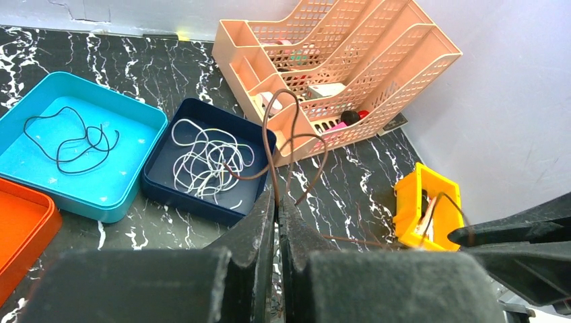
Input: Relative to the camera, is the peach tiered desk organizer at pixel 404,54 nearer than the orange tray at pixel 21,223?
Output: no
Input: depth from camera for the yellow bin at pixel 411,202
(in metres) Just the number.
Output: 0.604
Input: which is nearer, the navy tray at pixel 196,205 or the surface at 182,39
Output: navy tray at pixel 196,205
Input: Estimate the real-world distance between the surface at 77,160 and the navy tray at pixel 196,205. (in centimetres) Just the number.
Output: 19.3
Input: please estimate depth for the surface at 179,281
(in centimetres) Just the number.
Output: 3.1
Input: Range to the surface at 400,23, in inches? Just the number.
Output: 24.6
